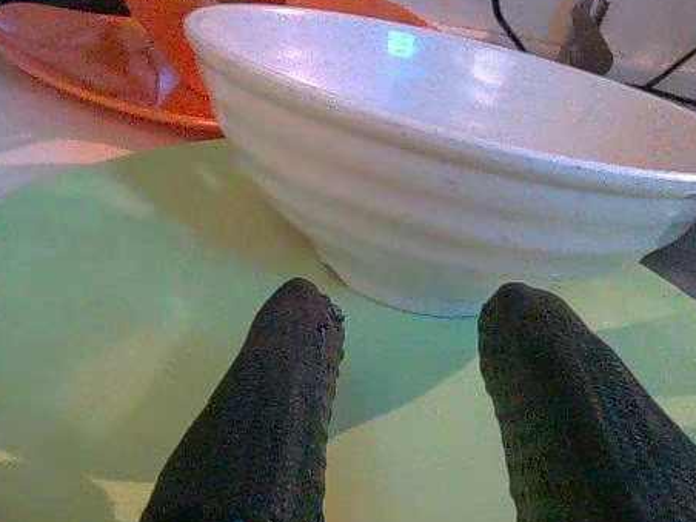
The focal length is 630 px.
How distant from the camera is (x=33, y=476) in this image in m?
0.109

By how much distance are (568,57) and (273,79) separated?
52.8 centimetres

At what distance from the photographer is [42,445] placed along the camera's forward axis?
11.5 centimetres

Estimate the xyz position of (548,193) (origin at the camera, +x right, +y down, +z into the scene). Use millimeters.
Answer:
(39, -13, 121)

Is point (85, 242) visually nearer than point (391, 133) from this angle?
No

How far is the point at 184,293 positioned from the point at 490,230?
0.289 ft

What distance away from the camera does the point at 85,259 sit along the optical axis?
0.559 ft

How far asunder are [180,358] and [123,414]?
0.079 feet

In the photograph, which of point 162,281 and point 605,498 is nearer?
point 605,498

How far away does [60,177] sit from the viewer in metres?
0.208

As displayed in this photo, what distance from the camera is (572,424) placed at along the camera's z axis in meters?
0.068

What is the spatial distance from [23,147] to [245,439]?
23.2 cm

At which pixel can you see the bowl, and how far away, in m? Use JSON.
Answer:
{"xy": [473, 150], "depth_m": 0.117}

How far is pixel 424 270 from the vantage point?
15.4cm

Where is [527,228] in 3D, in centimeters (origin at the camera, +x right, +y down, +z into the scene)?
(3.8, -0.7, 13.0)

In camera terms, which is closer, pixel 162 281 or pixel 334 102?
pixel 334 102

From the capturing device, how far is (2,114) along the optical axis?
0.896 ft

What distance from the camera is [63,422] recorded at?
0.401ft
